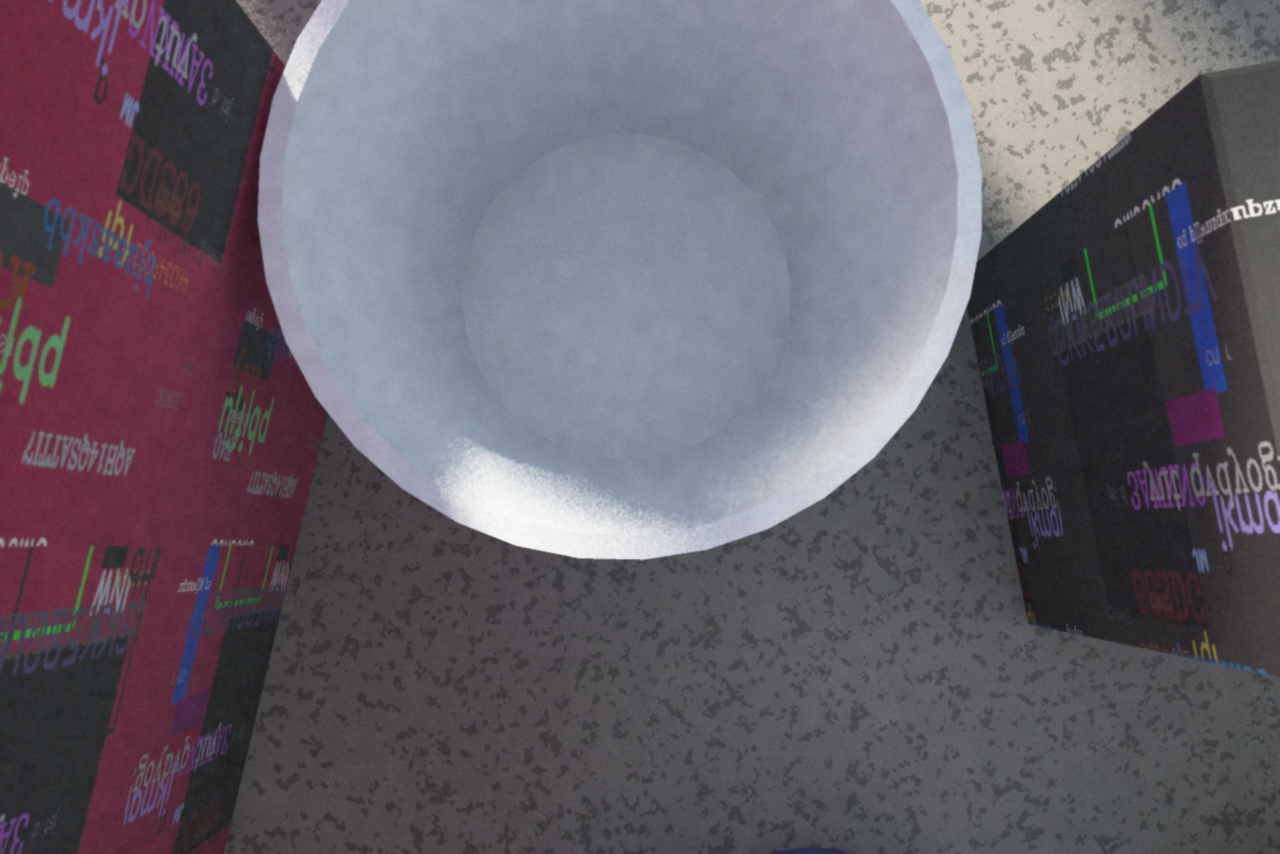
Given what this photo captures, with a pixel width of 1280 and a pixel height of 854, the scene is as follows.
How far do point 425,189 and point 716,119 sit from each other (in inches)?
2.01

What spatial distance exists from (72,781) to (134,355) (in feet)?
0.17

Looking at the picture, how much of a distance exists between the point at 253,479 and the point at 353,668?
5.3cm

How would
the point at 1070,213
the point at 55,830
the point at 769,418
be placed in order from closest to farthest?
1. the point at 55,830
2. the point at 1070,213
3. the point at 769,418

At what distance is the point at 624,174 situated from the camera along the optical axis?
278 millimetres

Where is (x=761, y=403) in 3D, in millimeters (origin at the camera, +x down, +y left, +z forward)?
(-4, -20, 266)

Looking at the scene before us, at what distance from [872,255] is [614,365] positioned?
0.199 ft

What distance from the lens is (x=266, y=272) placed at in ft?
0.65

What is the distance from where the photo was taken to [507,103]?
25.3 cm

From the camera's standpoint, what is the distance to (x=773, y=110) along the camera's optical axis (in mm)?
248

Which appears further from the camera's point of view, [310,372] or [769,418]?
[769,418]

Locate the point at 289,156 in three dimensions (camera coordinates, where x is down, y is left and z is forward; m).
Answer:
(-0.034, 0.044, 0.199)

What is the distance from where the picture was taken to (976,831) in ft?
0.90

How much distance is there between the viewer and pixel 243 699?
0.26 m

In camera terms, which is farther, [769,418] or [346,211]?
[769,418]

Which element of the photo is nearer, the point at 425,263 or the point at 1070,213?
the point at 1070,213

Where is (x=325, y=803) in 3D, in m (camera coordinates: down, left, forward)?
(0.065, 0.055, 0.274)

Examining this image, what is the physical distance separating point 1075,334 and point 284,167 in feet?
0.35

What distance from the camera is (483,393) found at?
0.27 metres

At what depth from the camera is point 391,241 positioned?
0.24m

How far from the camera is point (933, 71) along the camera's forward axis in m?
0.20

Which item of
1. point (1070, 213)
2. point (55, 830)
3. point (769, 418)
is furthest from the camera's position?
point (769, 418)

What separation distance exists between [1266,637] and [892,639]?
111 mm
